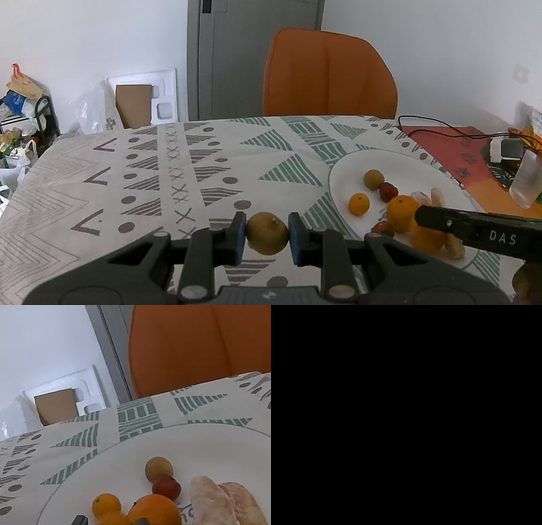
Input: How much distance separates the camera from the brown fruit at (158, 468) in inches? No need to be exact. Answer in a sentence.
Output: The camera sees the brown fruit at (158, 468) at a depth of 10 in.
Input: Estimate the true distance between the spot at pixel (91, 360) and the brown fruit at (158, 468). (in inches) No need to be exact. Answer in a sentence.
Output: The straight-line distance between the spot at pixel (91, 360) and the brown fruit at (158, 468) is 58 in.
Input: I want to know how far the spot at pixel (259, 456) is from the camera. (in inches) No need to be exact. Answer in a sentence.
Output: The range from the camera to the spot at pixel (259, 456) is 9 in.
Input: Checking: how far is the spot at pixel (67, 501) from my camera right now in inches? No need to be exact. Answer in a sentence.
Output: The spot at pixel (67, 501) is at a depth of 10 in.
Input: Work out how far the spot at pixel (173, 479) is from the spot at pixel (67, 501). (in inches) No need to be exact. Answer in a sentence.
Output: The real-world distance between the spot at pixel (173, 479) and the spot at pixel (67, 501) is approximately 4 in.
